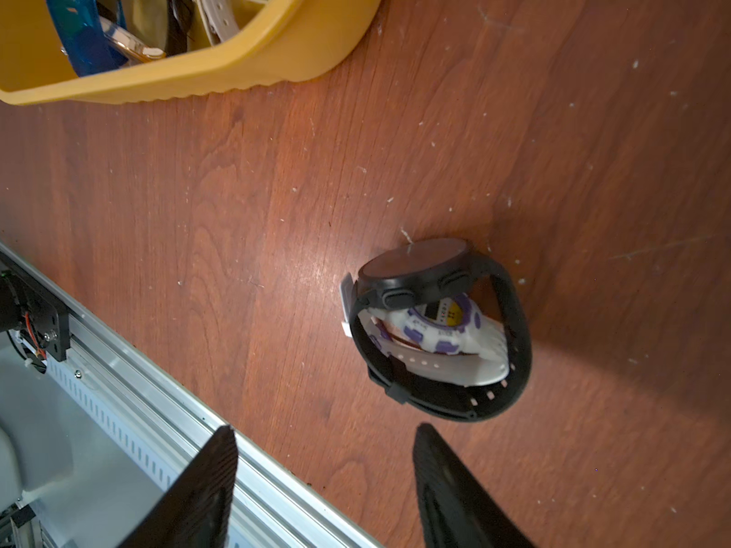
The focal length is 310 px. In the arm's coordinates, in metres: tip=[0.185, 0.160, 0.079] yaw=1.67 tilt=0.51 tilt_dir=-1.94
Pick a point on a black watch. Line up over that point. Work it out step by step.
Black watch: pixel (428, 271)
Where the gripper would land: (370, 382)
Offset right in the image ≈ 0.020 m
Offset up in the image ≈ 0.047 m
Image right, in the arm's axes = (cos(yaw), sin(yaw)) = (cos(1.67), sin(1.67)) = (-0.099, 0.995)
Image up, in the arm's axes = (-sin(yaw), cos(yaw)) = (-0.995, -0.099)
Move = offset right × image right + offset up × image up = 0.020 × (-0.099, 0.995) + 0.047 × (-0.995, -0.099) = (-0.049, 0.015) m
New position = tip + move = (0.185, 0.160) + (-0.049, 0.015) = (0.136, 0.175) m
Distance to move = √((-0.049)² + 0.015²) = 0.051 m
Lined up to begin with (within 0.02 m)? 0.051 ≥ 0.02, so no
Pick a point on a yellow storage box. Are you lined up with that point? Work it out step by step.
Yellow storage box: pixel (297, 39)
Where the gripper would land: (370, 382)
Offset right in the image ≈ -0.025 m
Offset up in the image ≈ 0.116 m
Image right, in the arm's axes = (cos(yaw), sin(yaw)) = (cos(1.67), sin(1.67)) = (-0.099, 0.995)
Image up, in the arm's axes = (-sin(yaw), cos(yaw)) = (-0.995, -0.099)
Move = offset right × image right + offset up × image up = -0.025 × (-0.099, 0.995) + 0.116 × (-0.995, -0.099) = (-0.113, -0.036) m
New position = tip + move = (0.185, 0.160) + (-0.113, -0.036) = (0.072, 0.124) m
Distance to move = √((-0.113)² + (-0.036)²) = 0.119 m
Lined up (within 0.02 m)? 0.119 ≥ 0.02, so no
